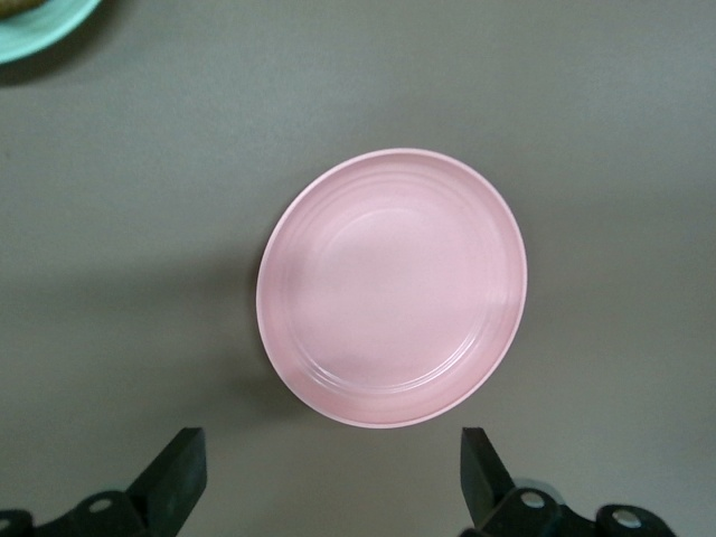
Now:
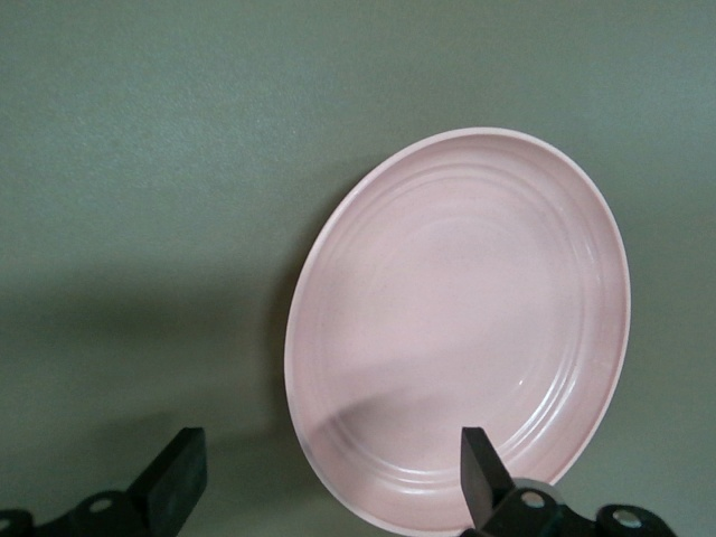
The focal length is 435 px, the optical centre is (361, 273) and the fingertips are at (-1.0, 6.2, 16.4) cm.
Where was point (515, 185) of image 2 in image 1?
[435, 185]
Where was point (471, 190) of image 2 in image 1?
[400, 190]
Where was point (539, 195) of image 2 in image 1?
[456, 193]
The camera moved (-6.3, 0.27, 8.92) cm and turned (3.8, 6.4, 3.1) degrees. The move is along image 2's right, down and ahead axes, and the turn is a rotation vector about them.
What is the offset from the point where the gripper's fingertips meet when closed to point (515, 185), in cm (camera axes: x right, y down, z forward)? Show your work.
In image 1: (435, 185)
Lens distortion: small
Corrected for the turn = (435, 185) rotated by (-3.8, -6.4, -3.1) degrees = (381, 213)
Shift in x = 381 - 515 = -134 px
Pixels from centre = 381 - 361 = 20 px
Depth = (focal length * move right - pixels from centre * move ahead) / shift = (435 * (-6.3) - 20 * 8.92) / (-134) = (-2740.5 - 178.4) / (-134) = -2918.9 / (-134) = 21.8 cm
Right of the camera = (x - centre x) * depth / focal length = (515 - 361) * 21.8 / 435 = 7.7 cm
Down from the camera = (y - centre y) * depth / focal length = (185 - 273) * 21.8 / 435 = -4.4 cm
Offset = (right, down, depth) - fingertips = (7.7, -4.4, 21.8) - (-1.0, 6.2, 16.4) = (8.7, -10.6, 5.4) cm
Between the fingers? no
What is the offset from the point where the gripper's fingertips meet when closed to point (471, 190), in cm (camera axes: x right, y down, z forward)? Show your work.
In image 1: (400, 190)
Lens distortion: small
Corrected for the turn = (400, 190) rotated by (-3.8, -6.4, -3.1) degrees = (347, 219)
Shift in x = 347 - 471 = -124 px
Pixels from centre = 347 - 361 = -14 px
Depth = (focal length * move right - pixels from centre * move ahead) / shift = (435 * (-6.3) - (-14) * 8.92) / (-124) = (-2740.5 - (-124.88)) / (-124) = -2615.62 / (-124) = 21.1 cm
Right of the camera = (x - centre x) * depth / focal length = (471 - 361) * 21.1 / 435 = 5.3 cm
Down from the camera = (y - centre y) * depth / focal length = (190 - 273) * 21.1 / 435 = -4.0 cm
Offset = (right, down, depth) - fingertips = (5.3, -4.0, 21.1) - (-1.0, 6.2, 16.4) = (6.3, -10.2, 4.7) cm
Between the fingers? no
